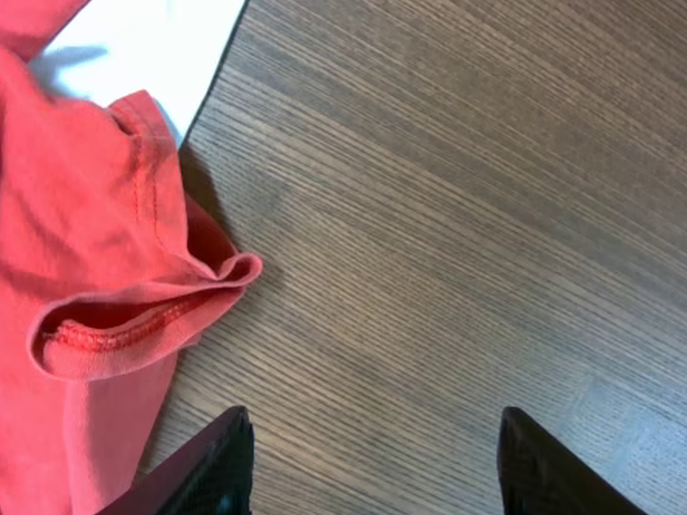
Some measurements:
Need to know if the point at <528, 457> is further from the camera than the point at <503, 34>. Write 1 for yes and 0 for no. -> 0
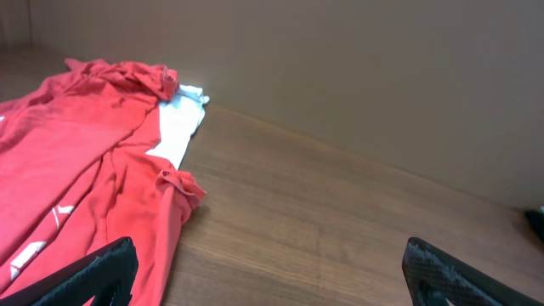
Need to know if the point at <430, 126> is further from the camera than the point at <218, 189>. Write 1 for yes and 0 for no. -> 1
